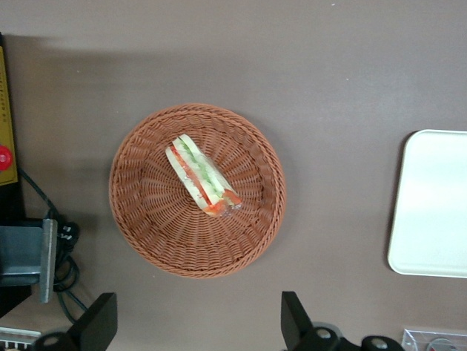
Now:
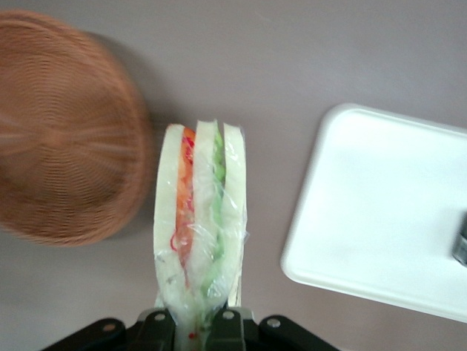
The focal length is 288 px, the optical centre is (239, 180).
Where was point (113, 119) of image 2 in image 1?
[245, 168]
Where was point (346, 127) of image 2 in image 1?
[421, 144]
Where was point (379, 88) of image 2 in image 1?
[440, 113]
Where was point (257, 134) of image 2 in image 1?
[354, 162]
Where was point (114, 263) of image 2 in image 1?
[246, 287]
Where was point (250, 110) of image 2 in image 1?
[346, 144]
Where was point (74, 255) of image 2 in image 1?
[211, 287]
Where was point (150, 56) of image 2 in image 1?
[267, 118]
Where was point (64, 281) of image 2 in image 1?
[203, 312]
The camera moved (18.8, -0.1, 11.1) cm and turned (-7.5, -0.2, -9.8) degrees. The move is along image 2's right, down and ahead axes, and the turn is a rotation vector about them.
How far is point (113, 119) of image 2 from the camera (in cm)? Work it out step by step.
Match in image 1: (245, 168)
Lens distortion: small
With the camera's turn undone = (245, 168) rotated by (7.5, 0.2, 9.8) degrees = (251, 131)
Shift in x = 251 - 113 = 138 px
Pixels from centre = 251 - 239 = 12 px
Depth = (focal length * move right - pixels from centre * move ahead) / shift = (288 * 18.8 - 12 * 11.1) / 138 = (5414.4 - 133.2) / 138 = 5281.2 / 138 = 38.3 cm
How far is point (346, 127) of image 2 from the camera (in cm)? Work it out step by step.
Match in image 1: (421, 144)
Lens distortion: small
With the camera's turn undone = (421, 144) rotated by (7.5, 0.2, 9.8) degrees = (433, 138)
Shift in x = 433 - 346 = 87 px
Pixels from centre = 433 - 239 = 194 px
Depth = (focal length * move right - pixels from centre * move ahead) / shift = (288 * 18.8 - 194 * 11.1) / 87 = (5414.4 - 2153.4) / 87 = 3261 / 87 = 37.5 cm
